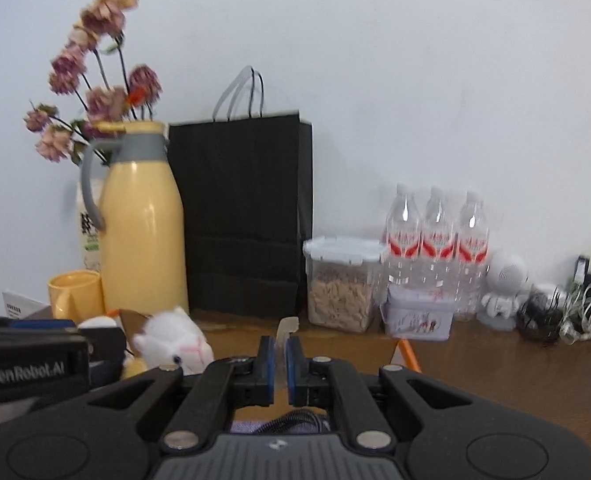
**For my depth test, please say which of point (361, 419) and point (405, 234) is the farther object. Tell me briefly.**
Out of point (361, 419) and point (405, 234), the one further from the camera is point (405, 234).

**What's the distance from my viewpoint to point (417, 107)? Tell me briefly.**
The range from the camera to point (417, 107) is 52.9 centimeters.

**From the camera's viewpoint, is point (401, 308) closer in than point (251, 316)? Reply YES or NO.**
YES

